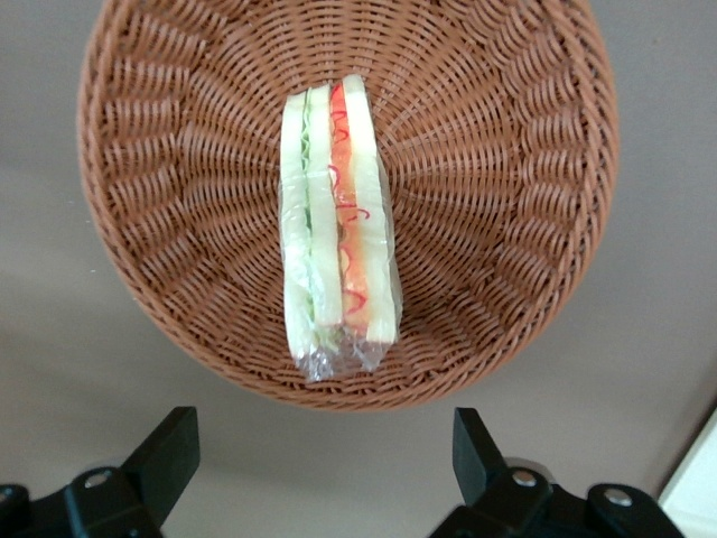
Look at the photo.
[request] Could you estimate how far the point at 472,112 is from the camera? Report lengths in cm.
[reply] It's roughly 25.4 cm from the lens.
[request] Could you estimate how far the point at 325,489 is from the camera? Report lengths in cm.
[reply] It's roughly 38.3 cm from the lens.
[request] Could you estimate how far the point at 618,358 is from the camera? Report lengths in cm.
[reply] It's roughly 31.5 cm from the lens.
[request] Could you estimate how far the point at 533,263 is from the camera? Report lengths in cm.
[reply] It's roughly 25.6 cm from the lens.
[request] Could you estimate how far the point at 487,170 is from the camera? Report lengths in cm.
[reply] It's roughly 26.3 cm from the lens.
